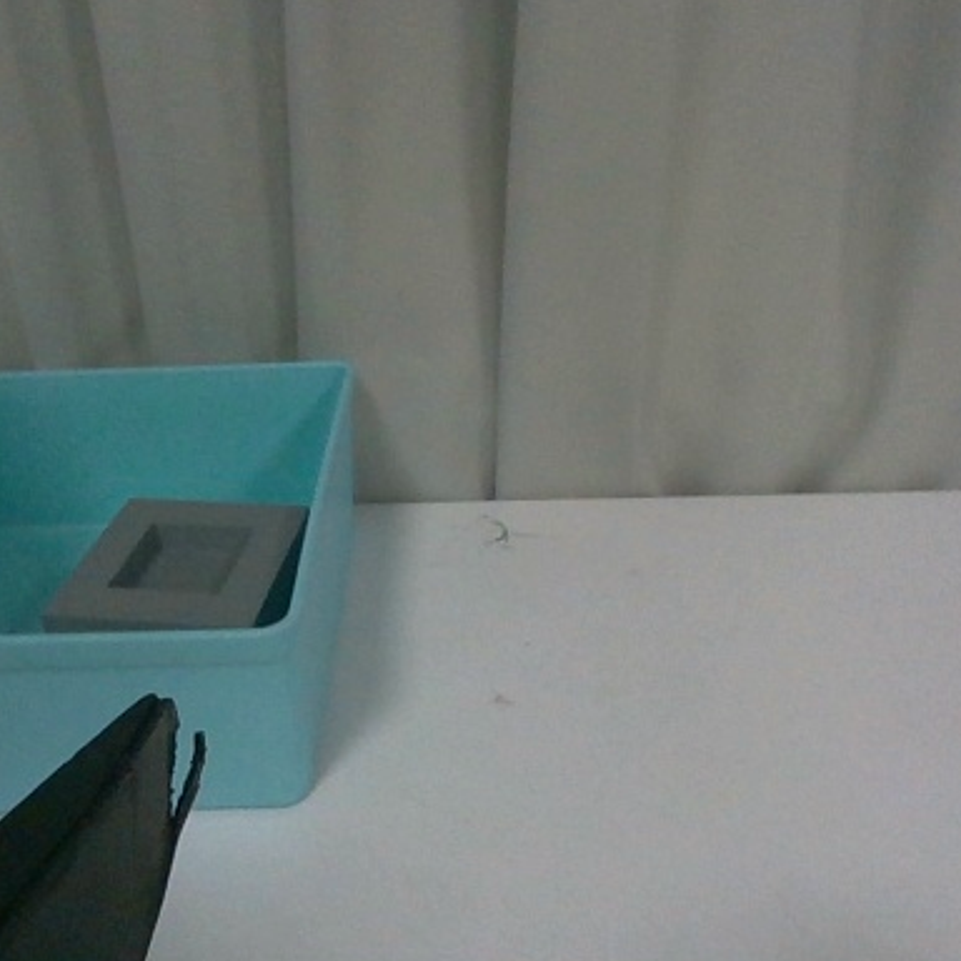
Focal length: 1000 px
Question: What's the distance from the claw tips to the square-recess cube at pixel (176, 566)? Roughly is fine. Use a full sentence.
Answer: The Euclidean distance from the gripper fingertips to the square-recess cube at pixel (176, 566) is 37 centimeters.

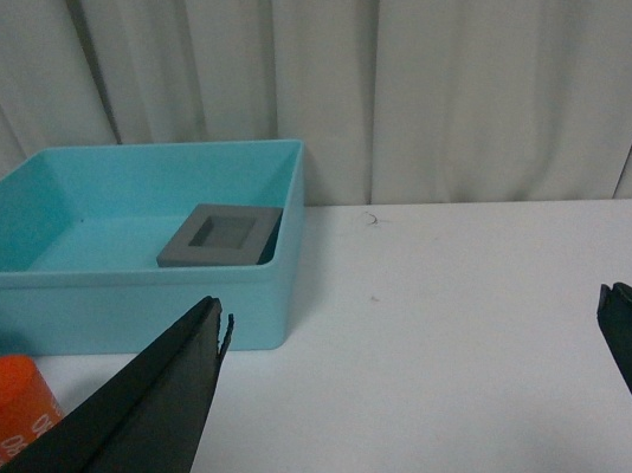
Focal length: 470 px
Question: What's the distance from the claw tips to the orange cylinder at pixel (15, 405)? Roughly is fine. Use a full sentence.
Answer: The Euclidean distance from the gripper fingertips to the orange cylinder at pixel (15, 405) is 31 centimeters.

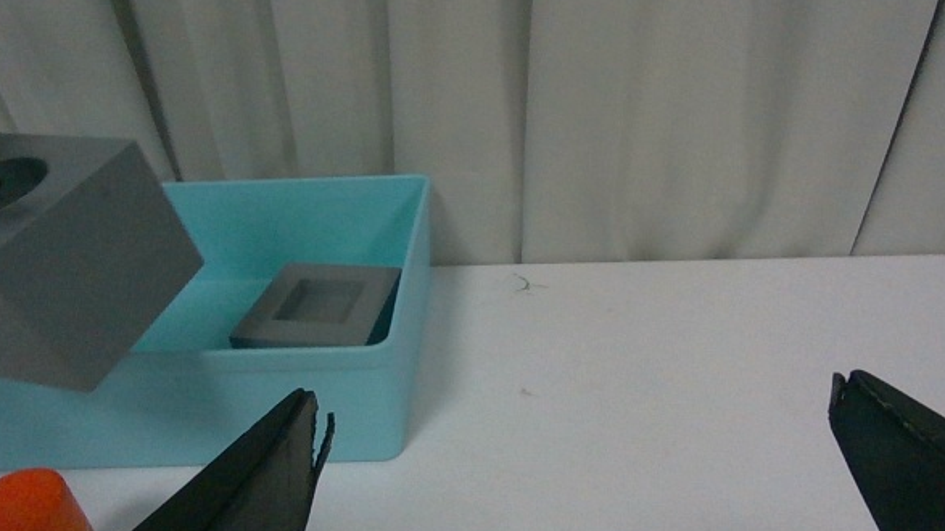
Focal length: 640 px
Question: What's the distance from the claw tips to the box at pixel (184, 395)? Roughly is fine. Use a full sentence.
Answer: The Euclidean distance from the gripper fingertips to the box at pixel (184, 395) is 34 centimeters.

